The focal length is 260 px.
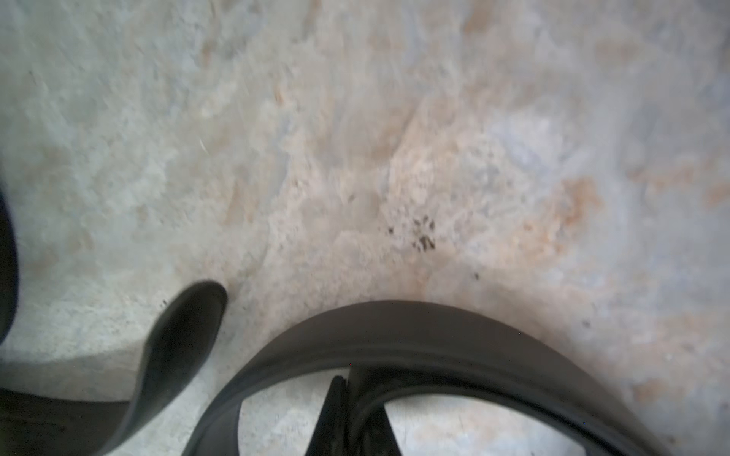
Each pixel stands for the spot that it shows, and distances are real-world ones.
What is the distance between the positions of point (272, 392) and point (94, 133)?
4.81 inches

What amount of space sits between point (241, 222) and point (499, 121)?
9.3cm

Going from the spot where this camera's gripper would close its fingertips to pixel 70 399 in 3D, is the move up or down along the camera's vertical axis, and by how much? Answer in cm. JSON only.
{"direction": "down", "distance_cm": 2.8}

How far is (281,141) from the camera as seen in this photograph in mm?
89

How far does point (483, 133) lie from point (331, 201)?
0.052 meters

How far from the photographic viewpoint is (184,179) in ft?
0.323

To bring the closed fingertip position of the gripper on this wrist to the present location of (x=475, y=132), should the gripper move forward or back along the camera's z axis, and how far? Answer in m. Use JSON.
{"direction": "back", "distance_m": 0.018}

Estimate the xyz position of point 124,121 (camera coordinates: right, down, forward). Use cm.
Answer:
(-9.0, -4.2, 9.9)

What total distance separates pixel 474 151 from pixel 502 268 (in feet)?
0.119

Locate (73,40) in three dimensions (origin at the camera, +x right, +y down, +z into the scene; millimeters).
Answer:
(-107, -70, 97)

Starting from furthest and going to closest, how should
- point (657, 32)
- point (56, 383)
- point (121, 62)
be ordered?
point (56, 383), point (121, 62), point (657, 32)

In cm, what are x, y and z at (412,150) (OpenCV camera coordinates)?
(1.8, -2.6, 8.2)

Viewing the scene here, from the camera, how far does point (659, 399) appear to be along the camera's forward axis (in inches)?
3.16

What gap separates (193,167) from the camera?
0.318 feet

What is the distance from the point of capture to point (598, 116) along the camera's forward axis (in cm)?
7.1

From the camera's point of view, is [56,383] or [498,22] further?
[56,383]

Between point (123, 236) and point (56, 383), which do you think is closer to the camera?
point (123, 236)

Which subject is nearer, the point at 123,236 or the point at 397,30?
the point at 397,30

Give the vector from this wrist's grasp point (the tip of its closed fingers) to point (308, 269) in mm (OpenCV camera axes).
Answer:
(-18, -39, 0)

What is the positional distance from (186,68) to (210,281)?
0.237 ft

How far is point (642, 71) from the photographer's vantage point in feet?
0.222

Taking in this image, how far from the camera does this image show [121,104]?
98 millimetres

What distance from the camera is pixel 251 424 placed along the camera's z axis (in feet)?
0.370

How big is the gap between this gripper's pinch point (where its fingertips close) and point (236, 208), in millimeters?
76

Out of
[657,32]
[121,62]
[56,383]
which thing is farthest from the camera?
[56,383]

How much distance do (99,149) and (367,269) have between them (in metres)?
0.117

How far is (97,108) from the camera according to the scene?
100 millimetres
